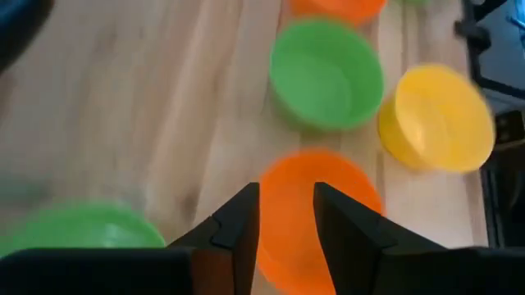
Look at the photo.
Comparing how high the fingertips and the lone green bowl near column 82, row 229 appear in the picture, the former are higher.
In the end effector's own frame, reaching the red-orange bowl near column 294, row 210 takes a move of 2cm right, 8cm down and 11cm forward.
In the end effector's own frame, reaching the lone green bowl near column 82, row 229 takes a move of 16cm left, 8cm down and 8cm forward.
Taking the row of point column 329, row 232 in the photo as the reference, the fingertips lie above it.
